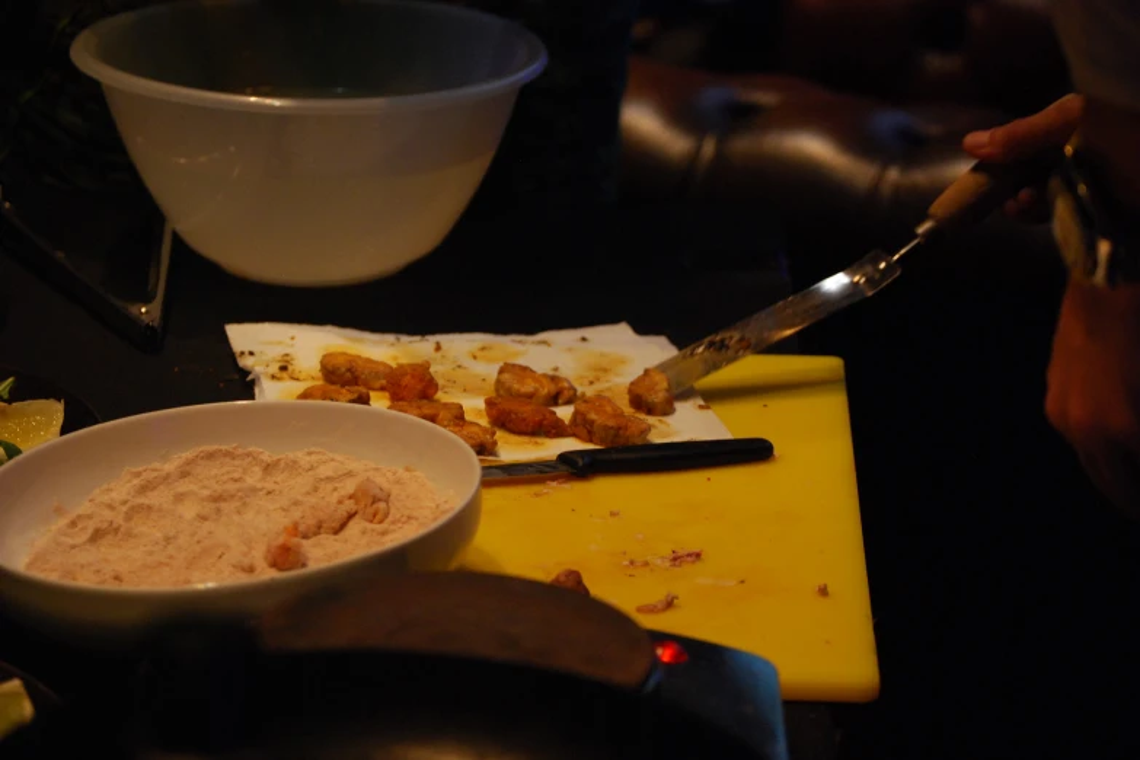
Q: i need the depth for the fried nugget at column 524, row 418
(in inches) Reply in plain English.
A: The fried nugget at column 524, row 418 lies at roughly 39.2 inches from the camera.
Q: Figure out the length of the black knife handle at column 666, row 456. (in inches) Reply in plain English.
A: The physical length of the black knife handle at column 666, row 456 comes to roughly 4.3 inches.
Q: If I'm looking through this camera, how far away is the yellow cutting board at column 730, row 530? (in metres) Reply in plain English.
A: The camera sees the yellow cutting board at column 730, row 530 at a depth of 0.904 metres.
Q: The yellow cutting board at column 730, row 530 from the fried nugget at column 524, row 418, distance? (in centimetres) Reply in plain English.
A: Straight-line distance, the yellow cutting board at column 730, row 530 to the fried nugget at column 524, row 418: 14.6 centimetres.
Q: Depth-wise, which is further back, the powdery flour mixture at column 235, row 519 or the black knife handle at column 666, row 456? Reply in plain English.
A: Of the powdery flour mixture at column 235, row 519 and the black knife handle at column 666, row 456, the more distant from the viewpoint is the black knife handle.
